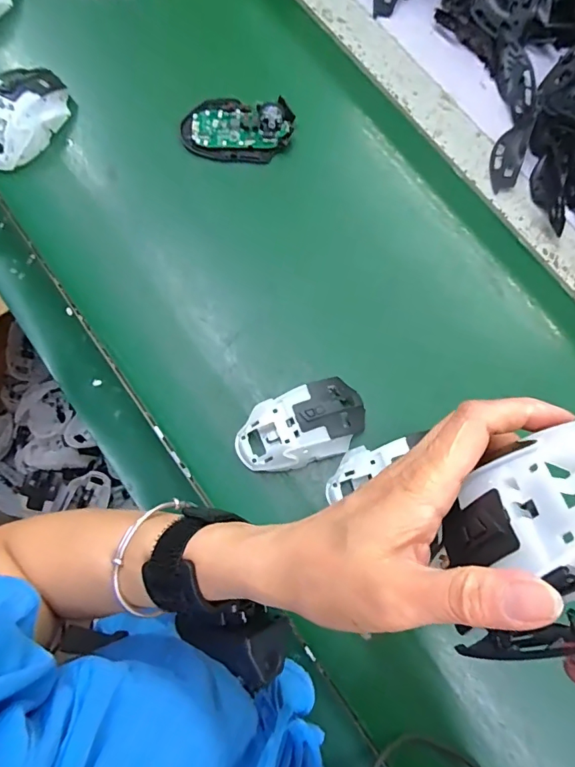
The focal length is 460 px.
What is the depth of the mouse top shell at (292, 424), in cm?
40.9
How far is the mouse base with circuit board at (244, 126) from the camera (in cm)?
48.4
